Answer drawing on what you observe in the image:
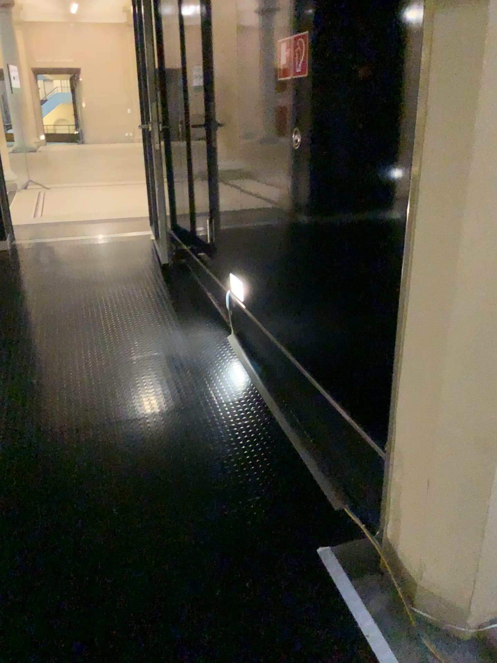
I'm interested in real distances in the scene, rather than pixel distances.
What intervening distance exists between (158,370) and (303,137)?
1.47 metres

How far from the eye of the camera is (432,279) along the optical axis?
150 centimetres

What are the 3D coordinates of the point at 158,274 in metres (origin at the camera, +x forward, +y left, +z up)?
(4.55, 0.74, 0.41)

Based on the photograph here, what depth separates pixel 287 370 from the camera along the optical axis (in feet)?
8.81

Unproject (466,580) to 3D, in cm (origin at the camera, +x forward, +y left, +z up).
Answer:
(167, -66, -78)

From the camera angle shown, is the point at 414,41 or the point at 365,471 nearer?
the point at 414,41

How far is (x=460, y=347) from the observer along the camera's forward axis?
1449mm

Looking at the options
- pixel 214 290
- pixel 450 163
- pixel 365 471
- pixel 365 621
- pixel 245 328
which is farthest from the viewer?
pixel 214 290

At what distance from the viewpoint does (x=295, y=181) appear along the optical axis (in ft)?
7.62

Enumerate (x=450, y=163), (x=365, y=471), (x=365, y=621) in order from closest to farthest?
1. (x=450, y=163)
2. (x=365, y=621)
3. (x=365, y=471)

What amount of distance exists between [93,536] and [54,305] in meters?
2.32

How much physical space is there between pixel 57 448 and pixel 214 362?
39.6 inches

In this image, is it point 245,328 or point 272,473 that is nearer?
point 272,473

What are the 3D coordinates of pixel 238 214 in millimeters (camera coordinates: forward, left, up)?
(4332, 73, 860)

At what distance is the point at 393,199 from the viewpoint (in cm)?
161

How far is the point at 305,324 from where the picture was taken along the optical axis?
7.70 ft

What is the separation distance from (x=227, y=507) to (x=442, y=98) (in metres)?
1.54

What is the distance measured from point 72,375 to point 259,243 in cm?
123

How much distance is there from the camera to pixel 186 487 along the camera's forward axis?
217 centimetres

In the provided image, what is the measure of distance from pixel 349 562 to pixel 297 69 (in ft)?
6.01

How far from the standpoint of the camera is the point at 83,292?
4180 mm

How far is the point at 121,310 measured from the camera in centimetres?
381
